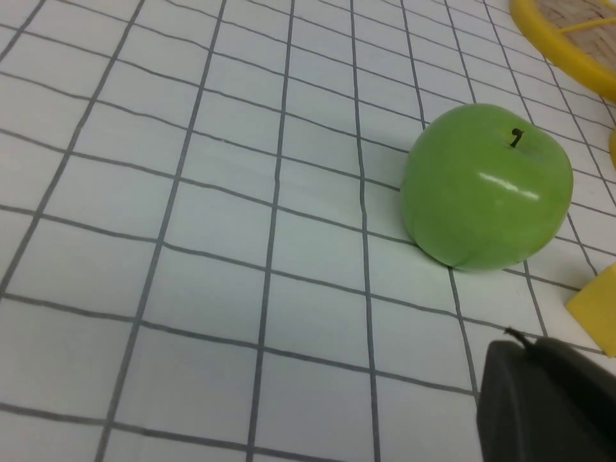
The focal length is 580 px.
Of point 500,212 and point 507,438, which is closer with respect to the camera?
point 507,438

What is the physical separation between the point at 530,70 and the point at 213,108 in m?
0.316

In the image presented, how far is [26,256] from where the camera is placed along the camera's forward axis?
0.210 m

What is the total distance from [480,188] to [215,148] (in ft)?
0.419

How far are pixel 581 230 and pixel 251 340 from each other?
0.793 feet

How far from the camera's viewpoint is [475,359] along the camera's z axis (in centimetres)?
25.9

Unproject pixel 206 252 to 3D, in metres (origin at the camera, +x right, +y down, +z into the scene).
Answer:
(-0.043, 0.009, 0.242)

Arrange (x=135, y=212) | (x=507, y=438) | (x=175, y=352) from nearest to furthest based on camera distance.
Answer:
(x=507, y=438)
(x=175, y=352)
(x=135, y=212)

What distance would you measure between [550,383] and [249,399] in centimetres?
12.8

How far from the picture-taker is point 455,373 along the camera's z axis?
249 mm

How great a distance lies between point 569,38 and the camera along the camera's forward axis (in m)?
0.532

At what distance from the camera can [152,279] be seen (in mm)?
223

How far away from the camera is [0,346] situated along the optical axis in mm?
185

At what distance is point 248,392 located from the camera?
8.15 inches

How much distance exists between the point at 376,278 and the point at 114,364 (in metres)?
0.125

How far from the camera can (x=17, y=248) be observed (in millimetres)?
210

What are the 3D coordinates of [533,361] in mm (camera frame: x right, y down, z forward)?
(40, 23, 104)

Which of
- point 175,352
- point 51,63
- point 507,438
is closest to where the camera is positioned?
point 507,438

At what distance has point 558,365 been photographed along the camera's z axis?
0.103 m

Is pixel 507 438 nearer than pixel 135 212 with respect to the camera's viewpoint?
Yes

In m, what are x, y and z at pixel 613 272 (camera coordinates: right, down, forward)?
(0.148, 0.020, 0.283)

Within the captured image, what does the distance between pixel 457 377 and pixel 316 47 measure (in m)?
0.242

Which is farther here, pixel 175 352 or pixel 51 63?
pixel 51 63
